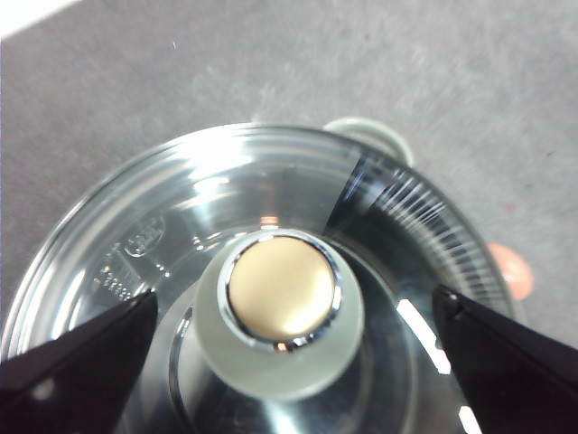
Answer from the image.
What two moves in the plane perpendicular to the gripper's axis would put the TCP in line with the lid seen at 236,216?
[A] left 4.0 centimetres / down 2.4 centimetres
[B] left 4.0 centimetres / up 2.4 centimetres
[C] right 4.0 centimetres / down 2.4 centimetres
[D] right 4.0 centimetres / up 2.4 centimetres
[A]
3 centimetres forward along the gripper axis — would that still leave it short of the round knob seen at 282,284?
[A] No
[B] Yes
[A]
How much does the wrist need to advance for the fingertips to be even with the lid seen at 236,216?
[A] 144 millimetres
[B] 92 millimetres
[A]
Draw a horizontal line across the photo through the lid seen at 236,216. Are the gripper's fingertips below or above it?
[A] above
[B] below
[B]
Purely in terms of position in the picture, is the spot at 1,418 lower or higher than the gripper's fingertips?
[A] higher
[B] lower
[B]
